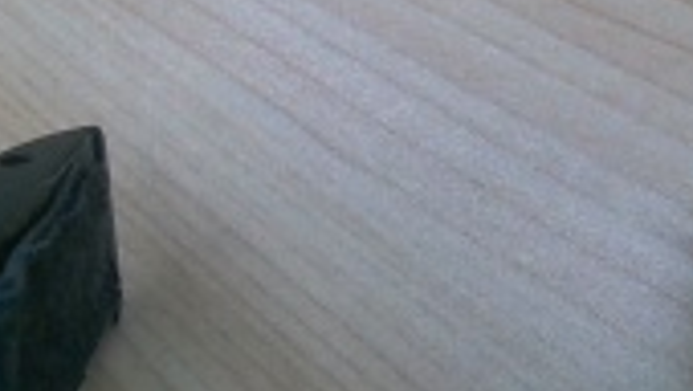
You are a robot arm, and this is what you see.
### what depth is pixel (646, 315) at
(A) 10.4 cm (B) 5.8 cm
A

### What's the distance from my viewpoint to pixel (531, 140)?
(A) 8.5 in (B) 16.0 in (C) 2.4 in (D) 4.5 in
D

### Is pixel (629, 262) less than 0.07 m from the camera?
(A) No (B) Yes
A

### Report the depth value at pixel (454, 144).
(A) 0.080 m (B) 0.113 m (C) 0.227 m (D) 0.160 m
B

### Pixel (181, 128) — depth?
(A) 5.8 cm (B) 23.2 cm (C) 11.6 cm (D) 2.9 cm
C

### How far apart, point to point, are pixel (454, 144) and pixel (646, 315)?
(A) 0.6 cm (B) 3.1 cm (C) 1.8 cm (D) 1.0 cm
B

